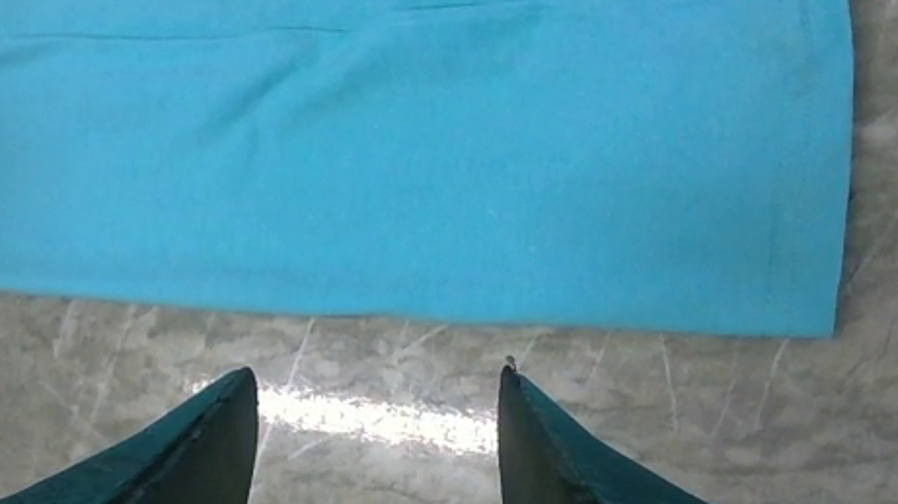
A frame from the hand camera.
Question: Please say distance from gripper finger tip until the cloth seen at (466, 76).
[A] 27 centimetres
[B] 51 centimetres
[C] 97 centimetres
[D] 14 centimetres
Answer: [D] 14 centimetres

